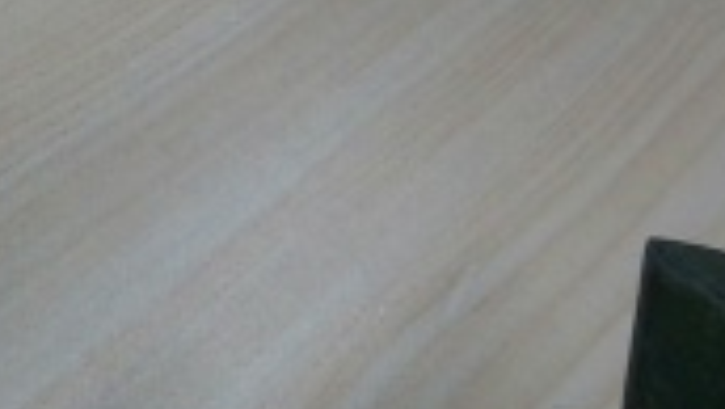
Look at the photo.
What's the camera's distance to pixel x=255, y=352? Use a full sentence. The camera is separated from pixel x=255, y=352 by 13.1 cm.
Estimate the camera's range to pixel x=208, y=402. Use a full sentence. Looking through the camera, pixel x=208, y=402 is about 12.5 cm away.
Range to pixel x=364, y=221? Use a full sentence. The distance from the camera to pixel x=364, y=221 is 14.7 cm.
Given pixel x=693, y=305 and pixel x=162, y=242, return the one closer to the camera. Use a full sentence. Between pixel x=162, y=242 and pixel x=693, y=305, the nearer to the camera turns out to be pixel x=693, y=305.
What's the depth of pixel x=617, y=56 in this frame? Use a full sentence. The distance from the camera to pixel x=617, y=56 is 17.9 cm.
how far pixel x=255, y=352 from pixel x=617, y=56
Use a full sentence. The 3D distance between pixel x=255, y=352 and pixel x=617, y=56 comes to 9.3 cm.
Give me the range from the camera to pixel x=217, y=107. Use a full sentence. The camera is separated from pixel x=217, y=107 by 15.4 cm.
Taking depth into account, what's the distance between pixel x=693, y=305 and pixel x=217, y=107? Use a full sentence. The actual distance between pixel x=693, y=305 and pixel x=217, y=107 is close to 9.0 cm.
